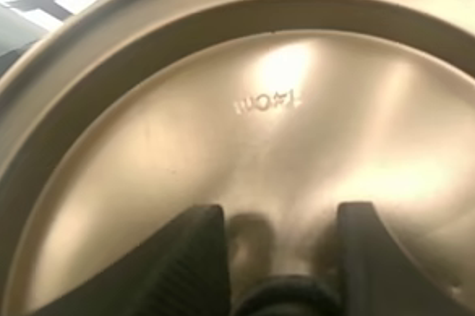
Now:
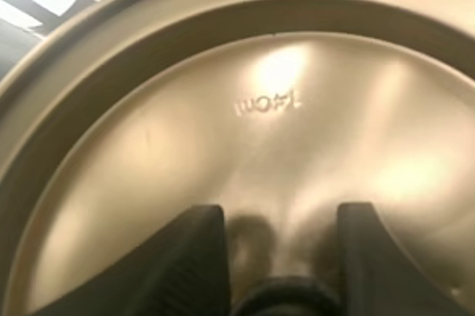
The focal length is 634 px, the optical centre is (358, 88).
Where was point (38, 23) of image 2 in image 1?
out of view
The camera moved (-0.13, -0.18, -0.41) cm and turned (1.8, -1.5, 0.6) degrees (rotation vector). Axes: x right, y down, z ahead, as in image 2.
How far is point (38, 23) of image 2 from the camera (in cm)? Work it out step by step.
Match in image 1: out of view, so can't triangulate
Depth by eye: about 194.3 cm
